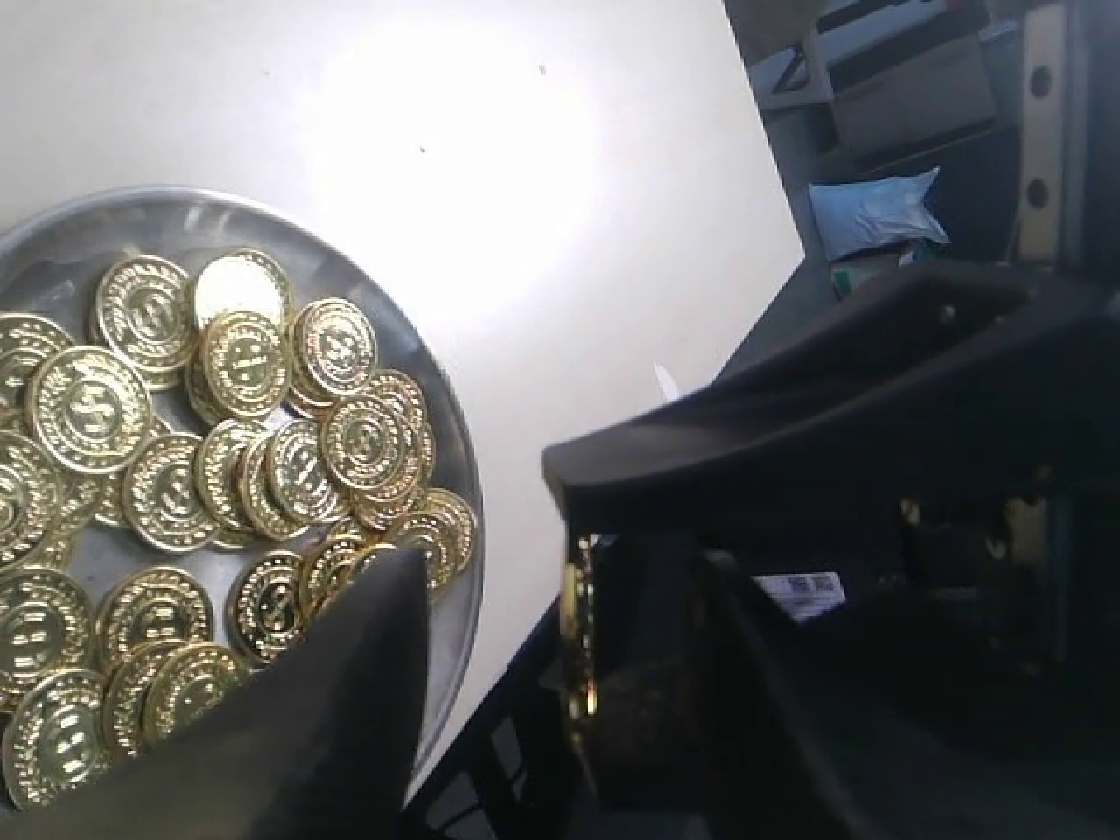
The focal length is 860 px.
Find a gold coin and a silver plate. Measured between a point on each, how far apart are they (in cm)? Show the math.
Gold coin: pixel (88, 401), depth ≈ 23.0 cm
Silver plate: pixel (56, 258), depth ≈ 23.2 cm
Offset in the image plane ≈ 3.9 cm
Depth offset = 23.2 - 23.0 = 0.2 cm
Total distance = √(offset in the image plane² + depth offset²) = √(3.9² + 0.2²) = 3.9 cm
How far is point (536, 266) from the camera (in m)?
0.439
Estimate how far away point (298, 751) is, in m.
0.069
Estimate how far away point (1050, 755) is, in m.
0.132
